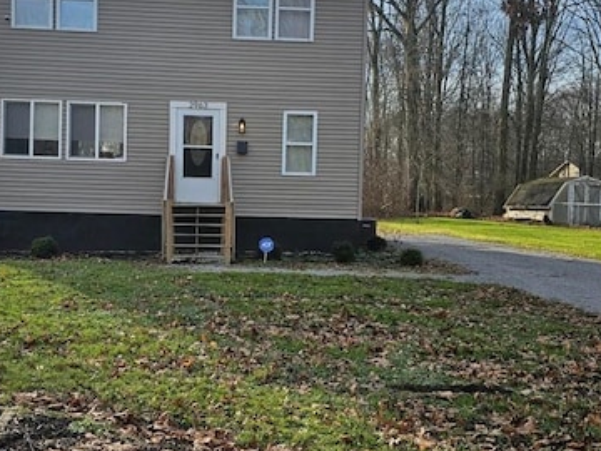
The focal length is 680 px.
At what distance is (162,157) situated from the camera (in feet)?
44.4

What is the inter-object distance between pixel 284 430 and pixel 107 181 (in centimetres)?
1020

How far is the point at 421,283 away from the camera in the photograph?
10581 millimetres

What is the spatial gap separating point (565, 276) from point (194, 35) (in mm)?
8402

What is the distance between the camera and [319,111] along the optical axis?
14.0 metres

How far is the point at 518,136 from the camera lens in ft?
130

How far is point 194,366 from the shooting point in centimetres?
541

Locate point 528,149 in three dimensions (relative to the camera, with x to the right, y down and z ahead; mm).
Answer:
(12613, -4262, 38846)

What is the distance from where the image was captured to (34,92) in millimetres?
13079

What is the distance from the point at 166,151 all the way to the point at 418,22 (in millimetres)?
25134

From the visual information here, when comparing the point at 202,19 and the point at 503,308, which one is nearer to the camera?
the point at 503,308

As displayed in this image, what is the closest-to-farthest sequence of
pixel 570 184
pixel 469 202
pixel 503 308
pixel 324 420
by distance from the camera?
pixel 324 420 < pixel 503 308 < pixel 570 184 < pixel 469 202

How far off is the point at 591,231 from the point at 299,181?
61.2 ft

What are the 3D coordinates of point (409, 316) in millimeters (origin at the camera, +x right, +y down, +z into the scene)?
(1230, 1030, 7878)

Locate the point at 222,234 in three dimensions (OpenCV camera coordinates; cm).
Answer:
(-151, 17, 1299)

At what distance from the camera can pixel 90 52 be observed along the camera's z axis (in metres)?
13.2

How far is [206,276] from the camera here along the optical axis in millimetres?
10300

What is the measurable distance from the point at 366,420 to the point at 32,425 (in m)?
2.05

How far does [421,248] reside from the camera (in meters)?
17.1

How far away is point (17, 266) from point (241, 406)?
287 inches

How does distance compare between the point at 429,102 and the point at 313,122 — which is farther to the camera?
the point at 429,102

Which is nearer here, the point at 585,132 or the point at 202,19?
the point at 202,19

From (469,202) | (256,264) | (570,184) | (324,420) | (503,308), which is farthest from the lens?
(469,202)
